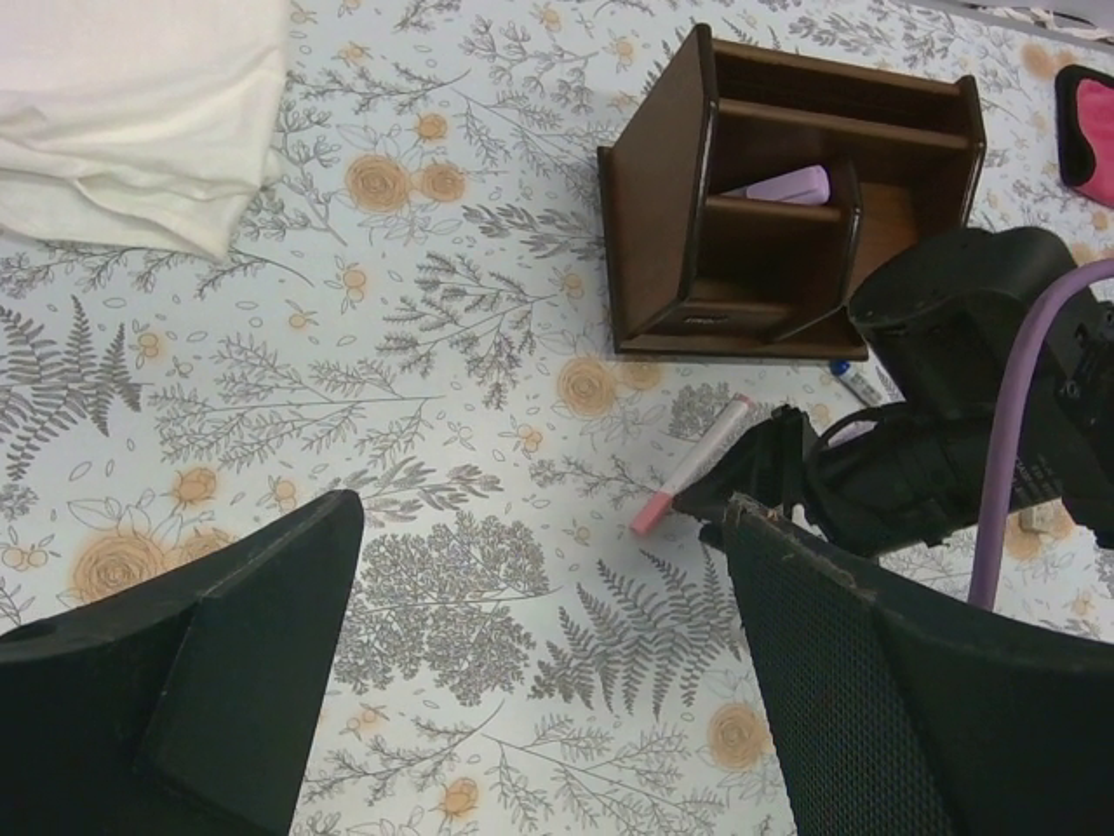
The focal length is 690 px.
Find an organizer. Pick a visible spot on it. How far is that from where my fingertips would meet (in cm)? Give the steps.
Where the fingertips would meet: pixel (537, 507), depth: about 14.9 cm
Organizer: pixel (714, 274), depth: about 45.6 cm
Ahead = object depth - fingertip depth = 45.6 - 14.9 = 30.7 cm
Right of the fingertips: about 11.6 cm
Down from the fingertips: about -11.8 cm
Straight-line distance = sqrt(ahead^2 + right^2 + down^2) = sqrt(30.7^2 + 11.6^2 + (-11.8)^2) = 34.9 cm
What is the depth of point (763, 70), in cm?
36.6
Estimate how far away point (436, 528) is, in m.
0.395
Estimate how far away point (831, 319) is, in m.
0.472
